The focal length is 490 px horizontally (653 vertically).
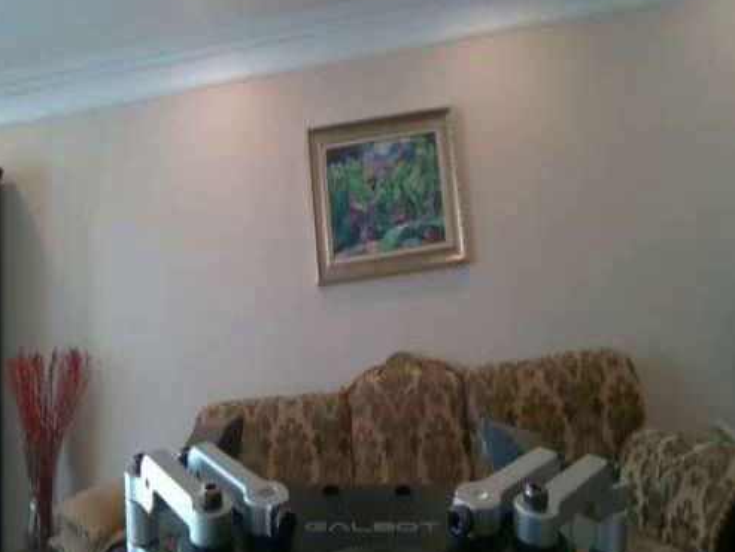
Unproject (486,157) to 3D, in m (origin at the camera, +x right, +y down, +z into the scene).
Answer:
(0.635, -0.482, 2.661)

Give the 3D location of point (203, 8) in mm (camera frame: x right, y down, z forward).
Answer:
(-885, -1081, 2525)

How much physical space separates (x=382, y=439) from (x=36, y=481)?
5.600 ft

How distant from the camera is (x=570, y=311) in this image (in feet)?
8.384

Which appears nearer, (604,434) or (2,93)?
(604,434)

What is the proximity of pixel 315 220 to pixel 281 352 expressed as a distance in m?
0.564

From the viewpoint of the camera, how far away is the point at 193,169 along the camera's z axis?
266.2 cm

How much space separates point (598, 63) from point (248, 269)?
207.8cm

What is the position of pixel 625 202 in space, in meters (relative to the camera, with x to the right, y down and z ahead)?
(1.335, -0.291, 2.616)

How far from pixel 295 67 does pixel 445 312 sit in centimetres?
131.9

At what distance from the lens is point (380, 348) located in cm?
254.6

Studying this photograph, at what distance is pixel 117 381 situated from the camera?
99.38 inches

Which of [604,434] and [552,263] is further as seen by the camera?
[552,263]

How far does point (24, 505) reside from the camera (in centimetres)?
245.0

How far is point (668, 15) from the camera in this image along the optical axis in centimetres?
273.2

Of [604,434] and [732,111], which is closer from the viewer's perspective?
[604,434]

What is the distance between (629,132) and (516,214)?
0.686 metres

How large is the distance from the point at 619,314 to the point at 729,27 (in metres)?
1.326

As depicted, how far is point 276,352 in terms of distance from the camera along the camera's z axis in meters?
2.539

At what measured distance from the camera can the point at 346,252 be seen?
8.550ft

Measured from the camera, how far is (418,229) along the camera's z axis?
103.36 inches
